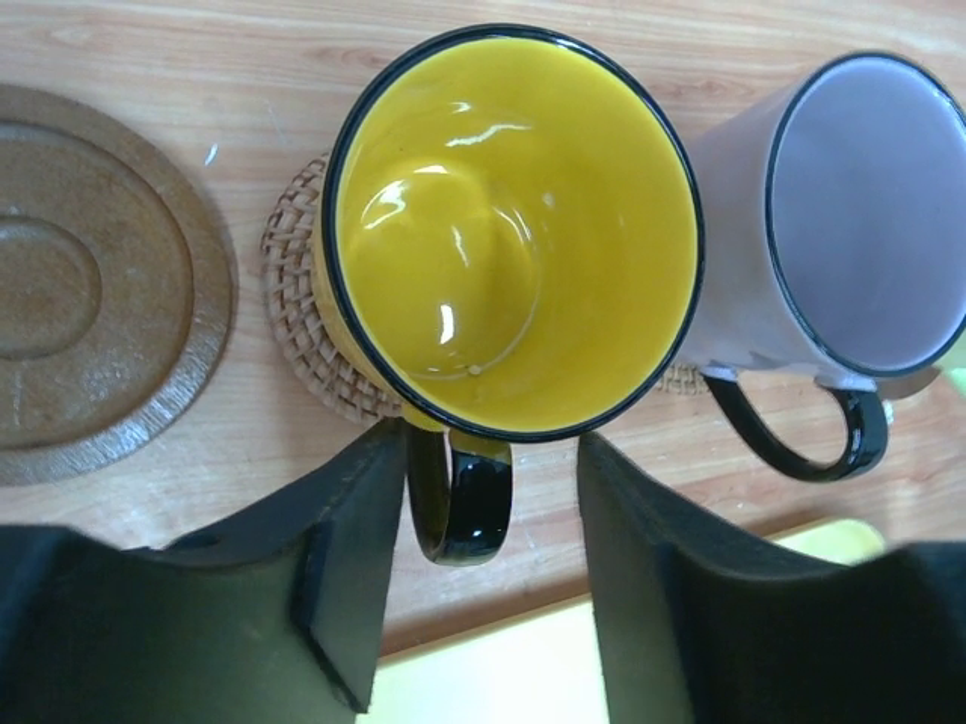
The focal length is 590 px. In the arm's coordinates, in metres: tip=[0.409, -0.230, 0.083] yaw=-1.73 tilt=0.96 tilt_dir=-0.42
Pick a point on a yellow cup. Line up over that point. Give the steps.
Yellow cup: at (513, 227)
Going straight down, the gripper lands at: (489, 440)
Gap right in the picture ≈ 0.022 m
Gap up in the picture ≈ 0.068 m
Picture right, in the arm's axes = (cos(yaw), sin(yaw)) = (cos(-1.73), sin(-1.73)) = (-0.159, -0.987)
Picture up, in the arm's axes = (-sin(yaw), cos(yaw)) = (0.987, -0.159)
Move = gap right × picture right + gap up × picture up = 0.022 × (-0.159, -0.987) + 0.068 × (0.987, -0.159) = (0.064, -0.033) m
Goal = tip + move = (0.409, -0.230) + (0.064, -0.033) = (0.473, -0.263) m
Length of the move = √(0.064² + (-0.033)²) = 0.072 m
Lined up to begin with (within 0.02 m)? 0.072 ≥ 0.02, so no
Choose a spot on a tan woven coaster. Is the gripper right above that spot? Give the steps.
Tan woven coaster: at (296, 309)
Going straight down, the gripper lands at: (489, 440)
Gap right in the picture ≈ -0.046 m
Gap up in the picture ≈ 0.037 m
Picture right, in the arm's axes = (cos(yaw), sin(yaw)) = (cos(-1.73), sin(-1.73)) = (-0.159, -0.987)
Picture up, in the arm's axes = (-sin(yaw), cos(yaw)) = (0.987, -0.159)
Move = gap right × picture right + gap up × picture up = -0.046 × (-0.159, -0.987) + 0.037 × (0.987, -0.159) = (0.044, 0.040) m
Goal = tip + move = (0.409, -0.230) + (0.044, 0.040) = (0.453, -0.190) m
Length of the move = √(0.044² + 0.040²) = 0.059 m
Lined up (within 0.02 m)? 0.059 ≥ 0.02, so no
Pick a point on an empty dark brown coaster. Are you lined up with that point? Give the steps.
Empty dark brown coaster: at (91, 287)
Going straight down, the gripper lands at: (489, 440)
Gap right in the picture ≈ -0.104 m
Gap up in the picture ≈ 0.039 m
Picture right, in the arm's axes = (cos(yaw), sin(yaw)) = (cos(-1.73), sin(-1.73)) = (-0.159, -0.987)
Picture up, in the arm's axes = (-sin(yaw), cos(yaw)) = (0.987, -0.159)
Move = gap right × picture right + gap up × picture up = -0.104 × (-0.159, -0.987) + 0.039 × (0.987, -0.159) = (0.055, 0.096) m
Goal = tip + move = (0.409, -0.230) + (0.055, 0.096) = (0.464, -0.134) m
Length of the move = √(0.055² + 0.096²) = 0.111 m
Lined up (within 0.02 m)? 0.111 ≥ 0.02, so no
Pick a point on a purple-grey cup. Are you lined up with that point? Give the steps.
Purple-grey cup: at (861, 211)
Going straight down, the gripper lands at: (489, 440)
Gap right in the picture ≈ 0.134 m
Gap up in the picture ≈ 0.076 m
Picture right, in the arm's axes = (cos(yaw), sin(yaw)) = (cos(-1.73), sin(-1.73)) = (-0.159, -0.987)
Picture up, in the arm's axes = (-sin(yaw), cos(yaw)) = (0.987, -0.159)
Move = gap right × picture right + gap up × picture up = 0.134 × (-0.159, -0.987) + 0.076 × (0.987, -0.159) = (0.054, -0.144) m
Goal = tip + move = (0.409, -0.230) + (0.054, -0.144) = (0.463, -0.374) m
Length of the move = √(0.054² + (-0.144)²) = 0.154 m
Lined up (within 0.02 m)? 0.154 ≥ 0.02, so no
